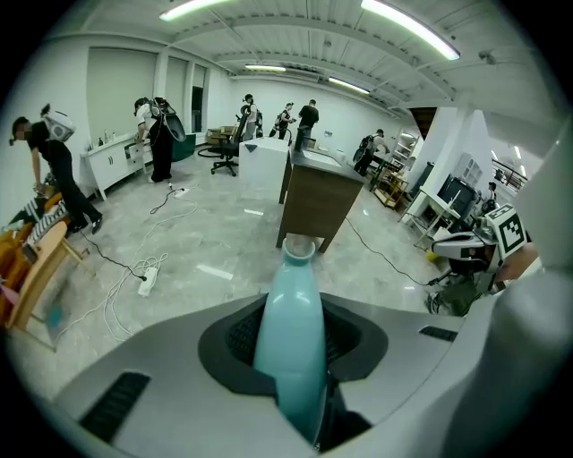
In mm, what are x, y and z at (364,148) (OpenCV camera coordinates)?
(1969, -2014, 2819)

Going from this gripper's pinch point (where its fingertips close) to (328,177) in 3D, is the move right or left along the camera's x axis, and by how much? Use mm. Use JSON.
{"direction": "right", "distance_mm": 241}

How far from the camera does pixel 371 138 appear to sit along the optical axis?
8.690 ft

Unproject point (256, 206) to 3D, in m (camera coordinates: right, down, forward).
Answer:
(-0.348, -0.262, 1.567)

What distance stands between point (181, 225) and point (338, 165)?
1.455 meters

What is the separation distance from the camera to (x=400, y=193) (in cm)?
240.3

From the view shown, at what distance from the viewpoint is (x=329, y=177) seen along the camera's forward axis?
2.476 ft

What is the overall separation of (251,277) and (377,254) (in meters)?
1.347

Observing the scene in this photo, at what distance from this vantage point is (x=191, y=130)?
2719 mm

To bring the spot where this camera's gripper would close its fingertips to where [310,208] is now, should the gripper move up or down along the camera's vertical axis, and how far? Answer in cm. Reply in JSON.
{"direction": "up", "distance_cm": 18.6}

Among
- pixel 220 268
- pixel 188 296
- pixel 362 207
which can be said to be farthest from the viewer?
pixel 362 207

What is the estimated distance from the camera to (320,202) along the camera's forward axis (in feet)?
2.861

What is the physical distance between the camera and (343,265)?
115.6 centimetres

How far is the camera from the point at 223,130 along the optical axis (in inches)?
126.49

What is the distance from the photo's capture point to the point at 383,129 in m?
3.476

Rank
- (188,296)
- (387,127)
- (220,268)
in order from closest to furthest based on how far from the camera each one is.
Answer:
1. (188,296)
2. (220,268)
3. (387,127)

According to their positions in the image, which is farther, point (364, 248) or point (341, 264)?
point (364, 248)

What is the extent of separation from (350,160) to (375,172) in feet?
4.768

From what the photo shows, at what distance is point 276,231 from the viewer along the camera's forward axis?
51.91 inches

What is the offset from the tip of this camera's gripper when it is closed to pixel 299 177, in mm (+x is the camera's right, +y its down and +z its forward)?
(71, -351, 651)

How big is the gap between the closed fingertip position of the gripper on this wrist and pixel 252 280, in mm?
893

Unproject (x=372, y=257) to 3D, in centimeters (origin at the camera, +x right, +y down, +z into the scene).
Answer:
(93.6, 31.2, 130.1)

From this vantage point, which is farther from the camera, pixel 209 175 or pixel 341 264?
pixel 209 175

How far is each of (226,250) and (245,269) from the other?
0.243 meters

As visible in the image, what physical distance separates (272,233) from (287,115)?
3.952m

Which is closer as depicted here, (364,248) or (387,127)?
(364,248)

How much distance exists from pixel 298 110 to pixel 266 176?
11.234ft
